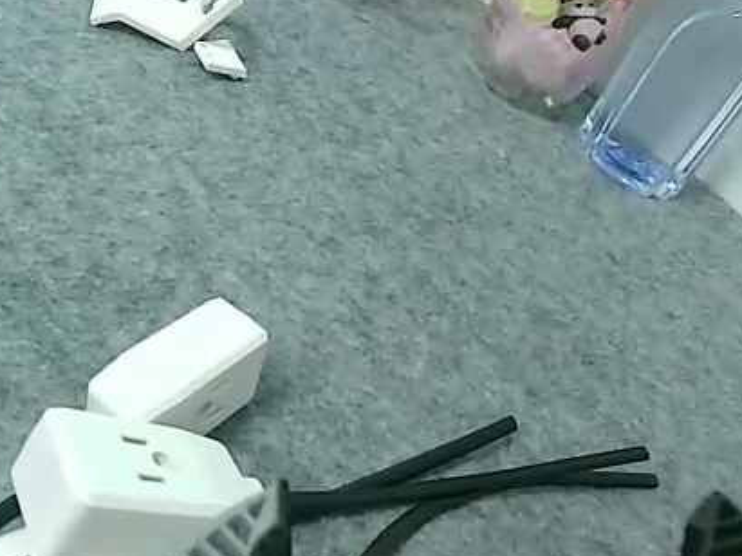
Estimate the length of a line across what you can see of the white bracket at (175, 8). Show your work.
Real size ≈ 5.2 cm
Edges: (89, 19), (243, 0)
Size in pixels = sqrt((243 - 89)^2 + (19 - 0)^2) = 155 px
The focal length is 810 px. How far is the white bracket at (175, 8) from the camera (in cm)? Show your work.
Depth = focal length * real size / size in pixels = 810 * 5.2 / 155 = 27.2 cm
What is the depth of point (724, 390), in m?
0.280
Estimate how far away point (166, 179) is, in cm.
24.2
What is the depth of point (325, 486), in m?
0.200
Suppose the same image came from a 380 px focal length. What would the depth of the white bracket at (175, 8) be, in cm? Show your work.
Depth = focal length * real size / size in pixels = 380 * 5.2 / 155 = 12.7 cm
